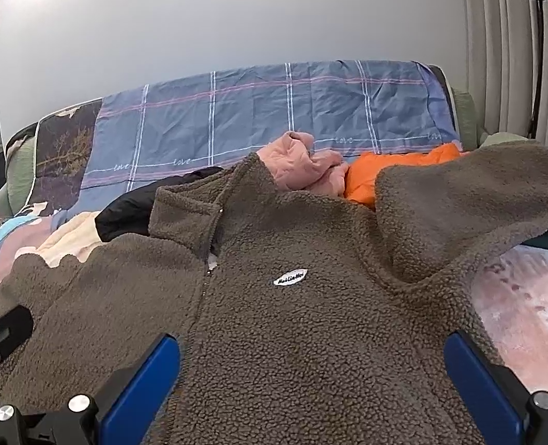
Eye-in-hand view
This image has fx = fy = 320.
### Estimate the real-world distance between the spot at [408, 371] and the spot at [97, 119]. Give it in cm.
147.1 cm

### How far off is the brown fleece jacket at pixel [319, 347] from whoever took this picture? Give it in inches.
9.7 in

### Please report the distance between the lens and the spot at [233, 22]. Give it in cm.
123.1 cm

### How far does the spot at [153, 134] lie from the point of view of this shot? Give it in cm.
118.8 cm

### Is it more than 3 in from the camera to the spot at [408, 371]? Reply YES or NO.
YES

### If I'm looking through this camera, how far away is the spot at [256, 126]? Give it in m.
1.172 m

